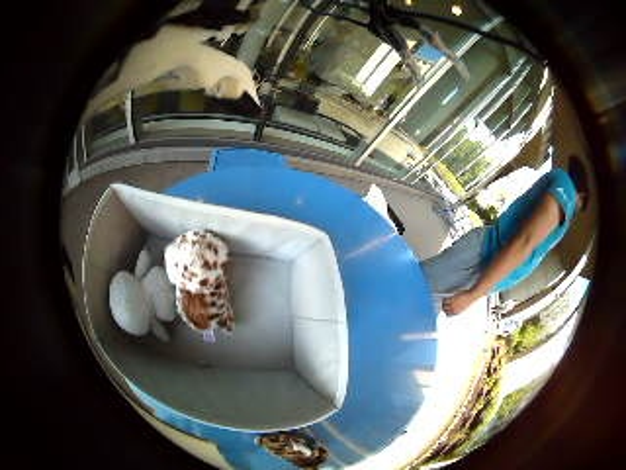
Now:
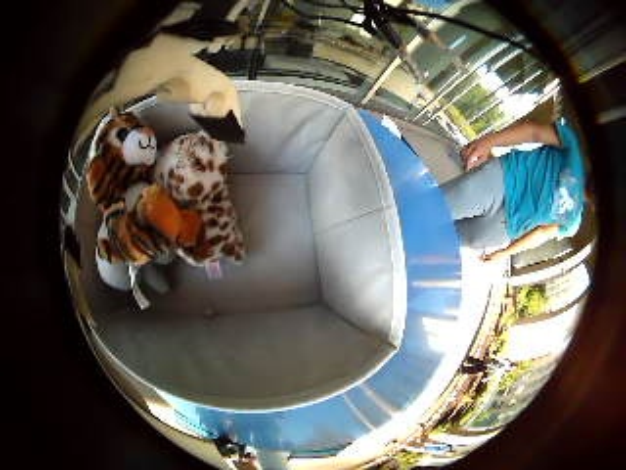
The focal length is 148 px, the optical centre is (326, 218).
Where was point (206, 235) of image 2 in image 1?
[207, 313]
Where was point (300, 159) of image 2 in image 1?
[284, 257]
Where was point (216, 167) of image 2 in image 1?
[218, 265]
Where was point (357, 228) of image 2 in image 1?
[320, 327]
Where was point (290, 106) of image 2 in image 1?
[278, 230]
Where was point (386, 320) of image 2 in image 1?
[333, 391]
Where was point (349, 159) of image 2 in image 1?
[320, 274]
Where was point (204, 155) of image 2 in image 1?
[211, 257]
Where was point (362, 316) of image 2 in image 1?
[320, 384]
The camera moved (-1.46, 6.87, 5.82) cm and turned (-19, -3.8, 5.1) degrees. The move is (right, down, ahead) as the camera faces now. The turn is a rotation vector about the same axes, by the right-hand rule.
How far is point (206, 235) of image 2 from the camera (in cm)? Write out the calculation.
Match in image 1: (207, 313)
Lens distortion: too large to triangulate
Depth ≈ 11.8 cm
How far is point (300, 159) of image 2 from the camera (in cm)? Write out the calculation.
Match in image 1: (284, 257)
Lens distortion: small
Without the rotation = (284, 257) rotated by (19, 3.8, -5.1) degrees = (297, 210)
Disparity in y = 210 - 159 = 51 px
Pixels from centre = 210 - 218 = -8 px
Depth = (focal length * move down - pixels from centre * move ahead) / disparity = (148 * 6.87 - (-8) * 5.82) / 51 = (1016.76 - (-46.56)) / 51 = 1063.32 / 51 = 20.8 cm
